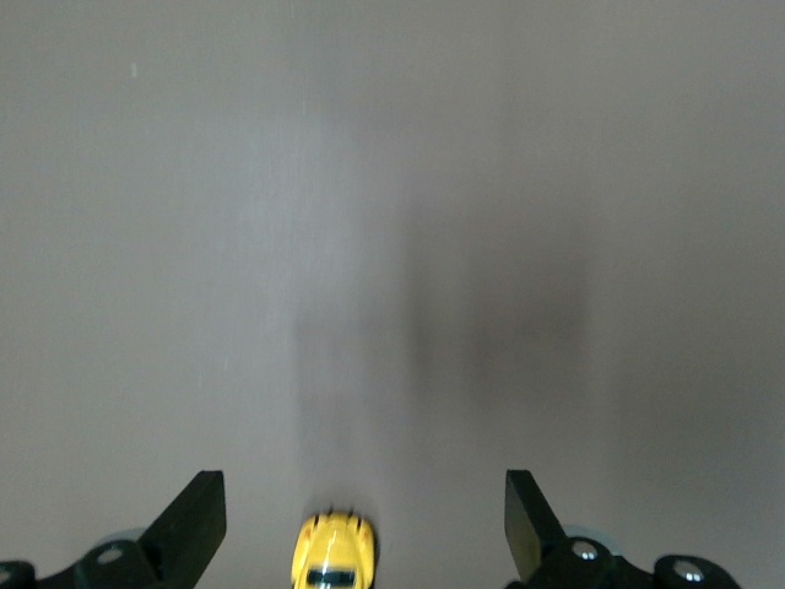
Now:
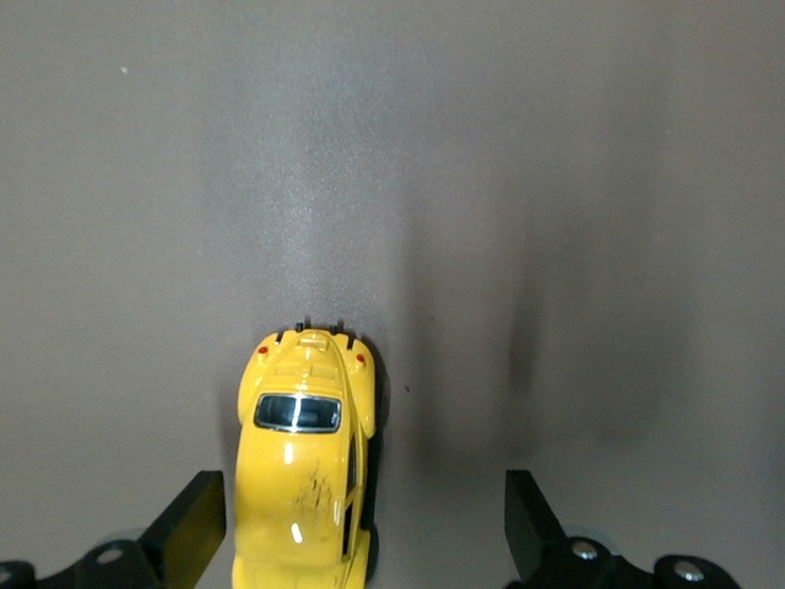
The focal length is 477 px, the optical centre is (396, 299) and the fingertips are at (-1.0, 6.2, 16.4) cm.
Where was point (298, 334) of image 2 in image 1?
[327, 519]
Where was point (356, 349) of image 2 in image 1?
[362, 528]
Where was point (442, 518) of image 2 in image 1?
out of view
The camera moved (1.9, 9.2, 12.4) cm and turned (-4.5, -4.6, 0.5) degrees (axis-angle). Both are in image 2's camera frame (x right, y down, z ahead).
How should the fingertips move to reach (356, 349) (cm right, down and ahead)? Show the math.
Same point in image 1: (362, 528)
Lens distortion: small
Without the rotation = (362, 528) rotated by (4.5, 4.6, -0.5) degrees = (403, 483)
Parallax in y = 483 − 349 = 134 px
Pixels from centre = 483 − 299 = 184 px
Depth = (focal length × move down − pixels from centre × move ahead) ÷ parallax = (477 × 9.2 − 184 × 12.4) ÷ 134 = (4388.4 − 2281.6) ÷ 134 = 2106.8 ÷ 134 = 15.7 cm
Right of the camera = (x − centre x) × depth ÷ focal length = (356 − 396) × 15.7 ÷ 477 = -1.3 cm
Down from the camera = (y − centre y) × depth ÷ focal length = (349 − 299) × 15.7 ÷ 477 = 1.6 cm
From the fingertips = (right, down, depth) − fingertips = (-1.3, 1.6, 15.7) − (-1.0, 6.2, 16.4) = (-0.3, -4.6, -0.7) cm
If I closed now, would that point be between the fingertips? no
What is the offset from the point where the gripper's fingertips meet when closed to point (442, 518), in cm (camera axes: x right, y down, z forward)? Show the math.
Same point in image 1: out of view, so can't triangulate
Depth ≈ 16.8 cm
Right of the camera = (x − centre x) × depth ÷ focal length = (442 − 396) × 16.8 ÷ 477 = 1.6 cm
Down from the camera = (y − centre y) × depth ÷ focal length = (518 − 299) × 16.8 ÷ 477 = 7.7 cm
From the fingertips = (right, down, depth) − fingertips = (1.6, 7.7, 16.8) − (-1.0, 6.2, 16.4) = (2.6, 1.5, 0.4) cm
If I closed now, would that point be between the fingertips? maybe
